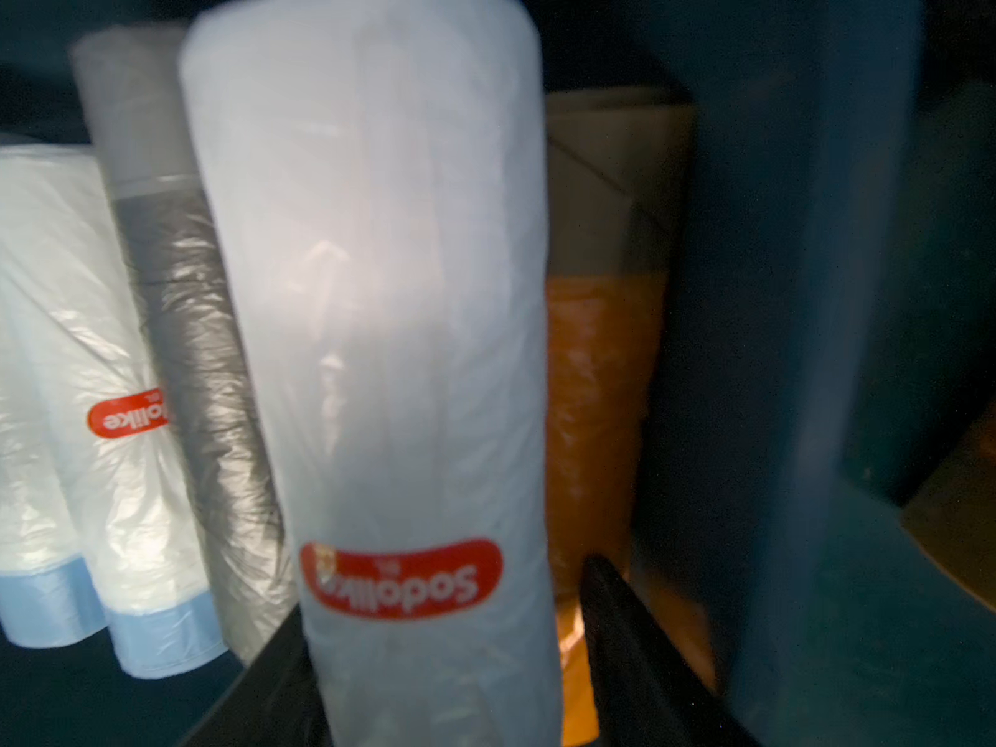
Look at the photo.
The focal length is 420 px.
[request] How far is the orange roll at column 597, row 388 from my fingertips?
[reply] It measures 53 millimetres.
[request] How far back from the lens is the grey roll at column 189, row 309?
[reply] 98 millimetres from the camera.
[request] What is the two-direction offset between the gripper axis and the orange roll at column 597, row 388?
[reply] Move 24 millimetres to the right and 47 millimetres up.
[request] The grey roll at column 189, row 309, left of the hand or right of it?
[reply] Left, judging by the image.
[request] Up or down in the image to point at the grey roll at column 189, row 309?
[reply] Up, as the camera sees it.
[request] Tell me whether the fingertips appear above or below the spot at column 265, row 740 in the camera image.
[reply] The fingertips appear above the spot at column 265, row 740 in the camera image.
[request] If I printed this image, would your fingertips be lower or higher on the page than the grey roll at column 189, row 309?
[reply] The fingertips are lower in the image.
